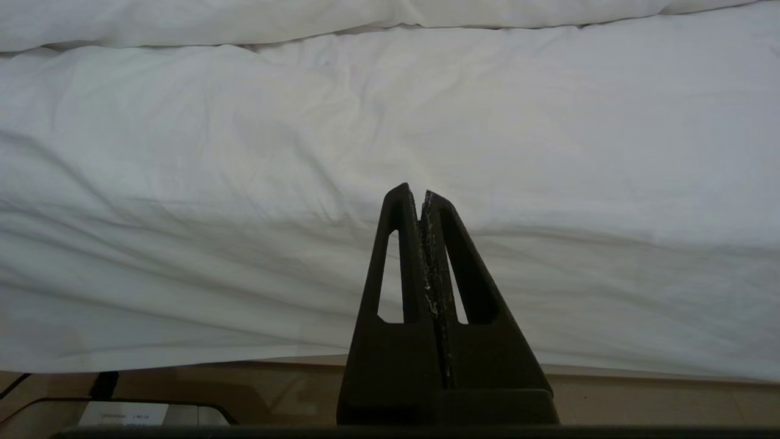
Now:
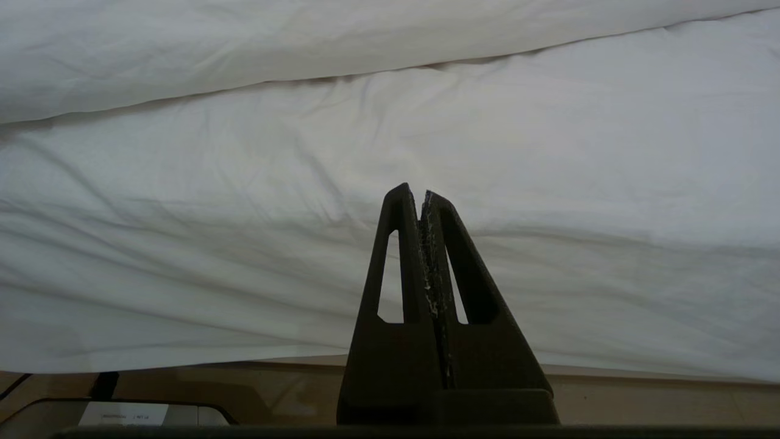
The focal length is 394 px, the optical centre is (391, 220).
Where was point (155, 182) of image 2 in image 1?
[154, 181]
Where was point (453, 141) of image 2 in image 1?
[453, 141]
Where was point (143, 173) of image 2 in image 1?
[142, 172]
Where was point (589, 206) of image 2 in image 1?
[590, 206]
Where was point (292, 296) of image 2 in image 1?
[291, 295]
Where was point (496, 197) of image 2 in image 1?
[496, 197]
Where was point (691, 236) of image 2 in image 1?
[692, 236]
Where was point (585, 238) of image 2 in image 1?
[586, 238]
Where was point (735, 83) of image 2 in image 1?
[737, 82]
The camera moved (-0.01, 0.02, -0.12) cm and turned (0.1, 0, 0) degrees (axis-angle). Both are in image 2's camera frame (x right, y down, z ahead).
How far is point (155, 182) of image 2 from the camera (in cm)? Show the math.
Match in image 1: (154, 181)
Lens distortion: small
Corrected for the turn = (154, 181) rotated by (-0.1, 0, 0) degrees = (154, 182)
Shift in x = 154 - 155 = -1 px, too small to triangulate
Estimated depth ~ 30.6 cm
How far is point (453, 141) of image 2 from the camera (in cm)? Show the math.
Match in image 1: (453, 141)
Lens distortion: small
Corrected for the turn = (453, 141) rotated by (-0.1, 0, 0) degrees = (453, 142)
Shift in y = 142 - 141 = 1 px, too small to triangulate
Estimated depth ~ 31.7 cm
